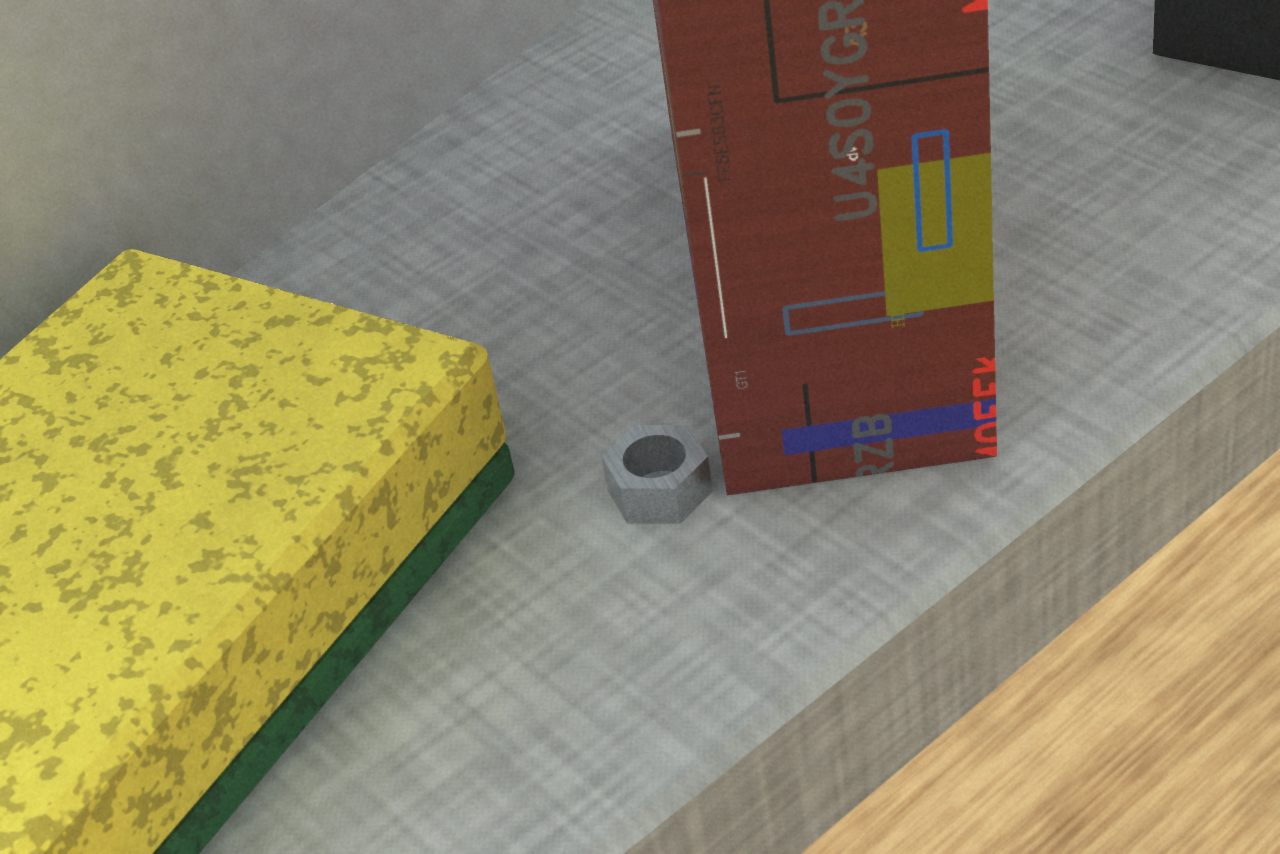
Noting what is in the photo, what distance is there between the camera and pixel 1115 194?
0.323 m

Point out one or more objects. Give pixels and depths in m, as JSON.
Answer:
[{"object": "nut", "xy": [656, 456], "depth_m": 0.287}]

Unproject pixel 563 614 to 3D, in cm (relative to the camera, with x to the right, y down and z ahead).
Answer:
(-1.0, 2.5, 27.1)

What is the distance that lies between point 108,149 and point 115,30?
0.059 feet

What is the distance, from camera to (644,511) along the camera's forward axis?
28.0 centimetres

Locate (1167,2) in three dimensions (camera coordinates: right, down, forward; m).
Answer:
(0.088, -0.070, 0.343)

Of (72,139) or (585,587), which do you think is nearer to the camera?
(585,587)

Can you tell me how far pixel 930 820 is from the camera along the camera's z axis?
4.430 ft

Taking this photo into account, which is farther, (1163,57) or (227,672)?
(1163,57)

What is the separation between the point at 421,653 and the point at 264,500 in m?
0.029

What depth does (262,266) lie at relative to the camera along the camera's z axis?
0.339m

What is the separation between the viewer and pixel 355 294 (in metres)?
0.330

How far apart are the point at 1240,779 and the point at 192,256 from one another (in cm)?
114.3

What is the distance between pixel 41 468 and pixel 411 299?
0.076m

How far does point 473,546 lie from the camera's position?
282mm

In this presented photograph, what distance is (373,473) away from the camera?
26.1 cm

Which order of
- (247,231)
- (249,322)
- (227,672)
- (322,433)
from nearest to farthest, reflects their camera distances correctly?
(227,672) < (322,433) < (249,322) < (247,231)

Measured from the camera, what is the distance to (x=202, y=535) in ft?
0.834
